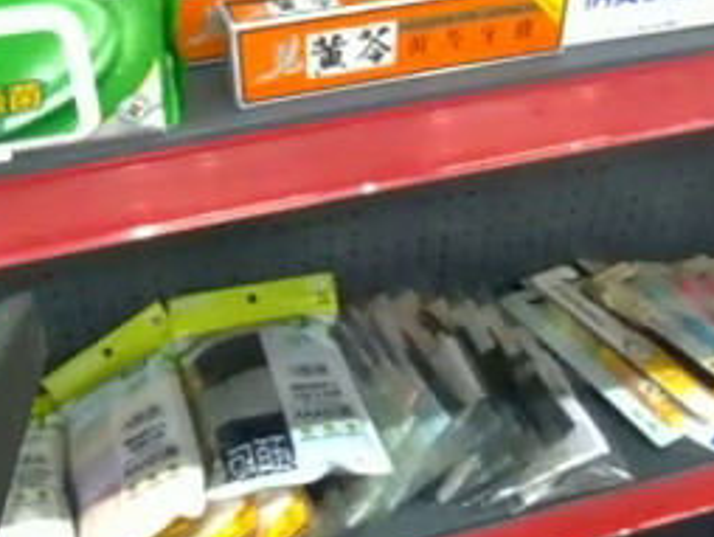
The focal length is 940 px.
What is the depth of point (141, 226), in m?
0.46
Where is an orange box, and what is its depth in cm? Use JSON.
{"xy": [400, 26], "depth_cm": 47.0}
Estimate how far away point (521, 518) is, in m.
0.76
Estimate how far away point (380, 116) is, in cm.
47.0
